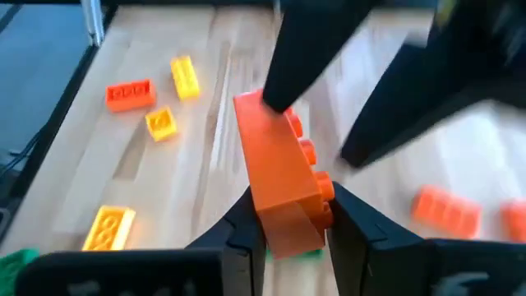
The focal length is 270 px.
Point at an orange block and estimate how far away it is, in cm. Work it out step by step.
Location: (128, 95)
Endpoints: (106, 100), (155, 91)
Span in pixels = sqrt((155 - 106)^2 + (100 - 91)^2) = 50 px
Real span ≈ 6.9 cm
Depth = focal length * real span / span in pixels = 270 * 6.9 / 50 = 37.3 cm
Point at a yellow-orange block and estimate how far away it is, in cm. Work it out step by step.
Location: (113, 219)
Endpoints: (93, 225), (126, 236)
Span in pixels = sqrt((126 - 93)^2 + (236 - 225)^2) = 35 px
Real span ≈ 3.8 cm
Depth = focal length * real span / span in pixels = 270 * 3.8 / 35 = 29.3 cm
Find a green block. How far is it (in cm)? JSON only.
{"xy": [13, 262], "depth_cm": 27.4}
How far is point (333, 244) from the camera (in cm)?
8.5
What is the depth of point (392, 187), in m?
0.34
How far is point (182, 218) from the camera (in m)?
0.32
